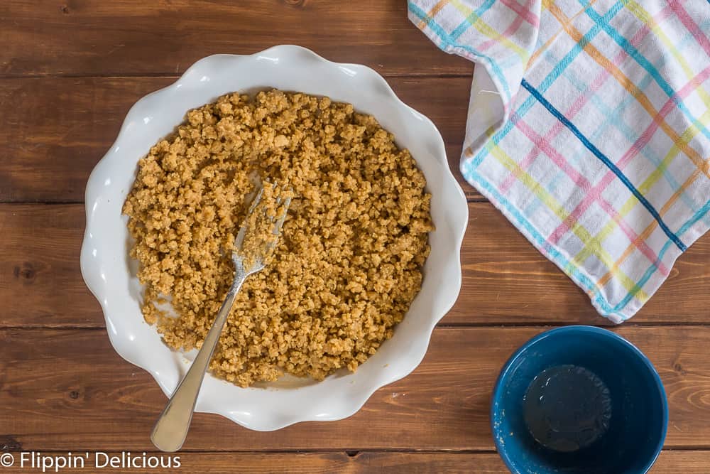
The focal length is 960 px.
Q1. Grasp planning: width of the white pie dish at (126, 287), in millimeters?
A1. Around 267 millimetres

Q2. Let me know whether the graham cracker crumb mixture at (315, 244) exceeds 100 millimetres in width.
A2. Yes

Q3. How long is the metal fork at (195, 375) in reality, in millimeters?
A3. Around 200 millimetres

